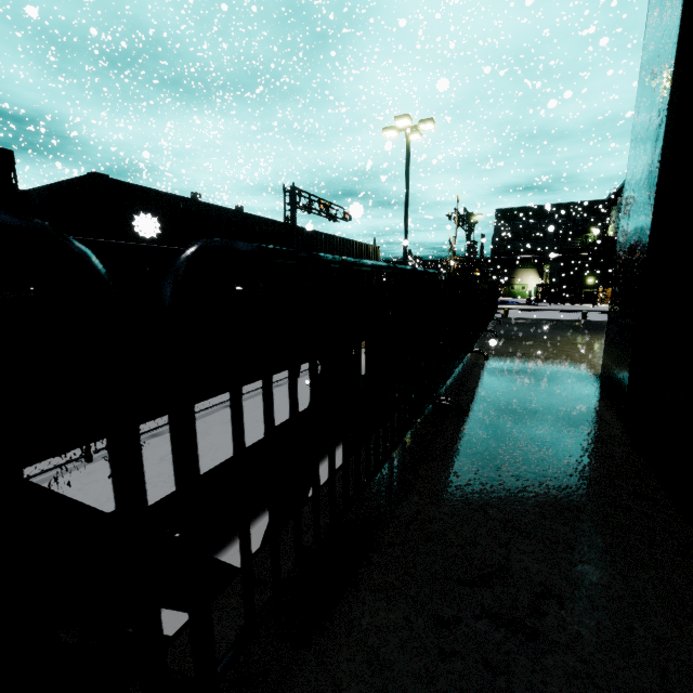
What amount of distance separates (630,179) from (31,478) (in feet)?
23.6

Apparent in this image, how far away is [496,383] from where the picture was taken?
3.17 metres

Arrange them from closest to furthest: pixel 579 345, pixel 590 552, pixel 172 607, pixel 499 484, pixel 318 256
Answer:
pixel 318 256 < pixel 590 552 < pixel 499 484 < pixel 172 607 < pixel 579 345

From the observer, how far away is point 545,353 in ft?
14.9

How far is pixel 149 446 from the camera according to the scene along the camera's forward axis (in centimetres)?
541

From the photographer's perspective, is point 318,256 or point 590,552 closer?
point 318,256

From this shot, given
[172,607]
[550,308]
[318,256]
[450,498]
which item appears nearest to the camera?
[318,256]

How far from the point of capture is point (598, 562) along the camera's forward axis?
114 centimetres

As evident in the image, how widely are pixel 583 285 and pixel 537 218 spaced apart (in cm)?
1987

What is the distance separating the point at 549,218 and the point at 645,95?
211 ft

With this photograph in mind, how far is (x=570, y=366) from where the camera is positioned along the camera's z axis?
3.82m

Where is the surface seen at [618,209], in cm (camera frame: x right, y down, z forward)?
(3775, -1899, 4803)

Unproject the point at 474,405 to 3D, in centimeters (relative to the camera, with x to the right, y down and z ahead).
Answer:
(96, 44, 261)

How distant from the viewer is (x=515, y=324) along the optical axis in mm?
7801

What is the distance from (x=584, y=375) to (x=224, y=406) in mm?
6235

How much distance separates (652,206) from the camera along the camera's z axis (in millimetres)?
2369

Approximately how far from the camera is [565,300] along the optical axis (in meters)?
40.8

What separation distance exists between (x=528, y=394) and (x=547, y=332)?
167 inches

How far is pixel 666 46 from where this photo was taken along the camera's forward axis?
236 cm

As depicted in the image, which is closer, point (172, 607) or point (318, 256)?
point (318, 256)

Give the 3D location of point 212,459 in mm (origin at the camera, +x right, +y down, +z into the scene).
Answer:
(-1927, 1630, 4992)

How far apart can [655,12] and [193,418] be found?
4.26m

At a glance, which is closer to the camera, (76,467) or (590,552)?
(590,552)
